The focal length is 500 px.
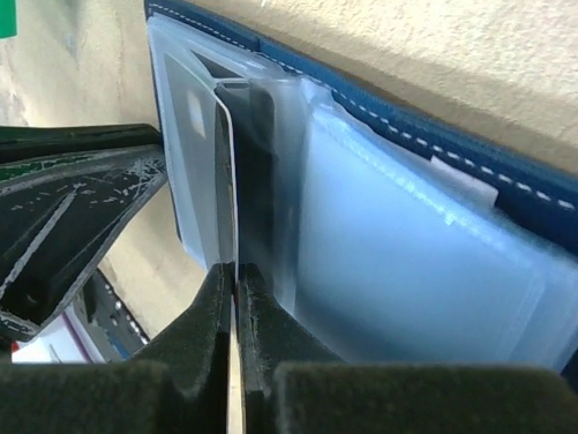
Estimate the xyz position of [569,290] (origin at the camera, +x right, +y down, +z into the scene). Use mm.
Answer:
(45, 12, 85)

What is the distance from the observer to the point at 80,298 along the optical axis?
393 millimetres

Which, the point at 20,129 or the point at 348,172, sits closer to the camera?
the point at 348,172

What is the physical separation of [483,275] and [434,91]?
3.6 centimetres

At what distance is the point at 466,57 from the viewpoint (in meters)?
0.093

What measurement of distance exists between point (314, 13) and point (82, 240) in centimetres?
11.6

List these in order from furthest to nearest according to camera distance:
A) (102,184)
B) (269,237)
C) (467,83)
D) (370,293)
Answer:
1. (102,184)
2. (269,237)
3. (370,293)
4. (467,83)

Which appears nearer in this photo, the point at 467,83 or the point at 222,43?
the point at 467,83

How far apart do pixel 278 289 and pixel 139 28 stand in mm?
106

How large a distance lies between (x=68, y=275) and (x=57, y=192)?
36mm

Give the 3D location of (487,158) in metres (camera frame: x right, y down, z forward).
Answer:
(0.035, -0.010, 0.094)

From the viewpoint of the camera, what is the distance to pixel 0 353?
0.171 metres

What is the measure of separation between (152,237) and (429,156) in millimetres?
179

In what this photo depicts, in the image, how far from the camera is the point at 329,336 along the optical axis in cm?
13.9

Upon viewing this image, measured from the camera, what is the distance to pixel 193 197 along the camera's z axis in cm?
17.0

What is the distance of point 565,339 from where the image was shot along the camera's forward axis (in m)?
0.088

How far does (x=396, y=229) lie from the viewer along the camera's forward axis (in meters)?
0.107

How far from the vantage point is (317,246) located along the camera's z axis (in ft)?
0.424

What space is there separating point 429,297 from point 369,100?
43 mm

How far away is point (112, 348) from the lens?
399 mm

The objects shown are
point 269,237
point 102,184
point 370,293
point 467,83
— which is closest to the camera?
point 467,83

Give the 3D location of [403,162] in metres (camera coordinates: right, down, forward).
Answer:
(0.023, -0.011, 0.103)
